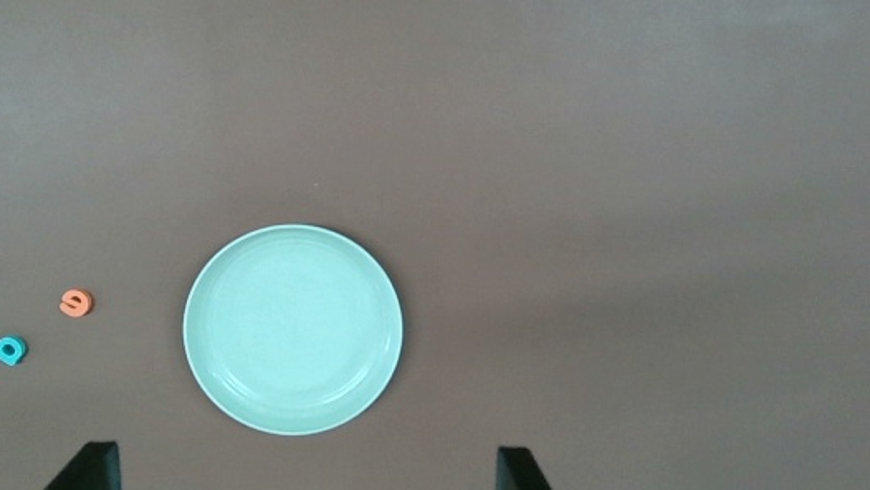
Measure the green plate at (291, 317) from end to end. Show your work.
Actual span ≈ 19.7 cm
Edge pixels: (184, 330), (401, 330)
Span in pixels = 401 - 184 = 217 px
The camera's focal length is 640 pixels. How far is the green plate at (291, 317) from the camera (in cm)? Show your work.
Distance from the camera = focal length * actual span / span in pixels = 640 * 19.7 / 217 = 58.1 cm
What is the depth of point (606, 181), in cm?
58.8
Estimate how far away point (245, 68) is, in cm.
56.8
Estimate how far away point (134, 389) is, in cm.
61.2
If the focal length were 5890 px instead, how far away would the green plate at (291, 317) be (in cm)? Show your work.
Distance from the camera = focal length * actual span / span in pixels = 5890 * 19.7 / 217 = 534.7 cm
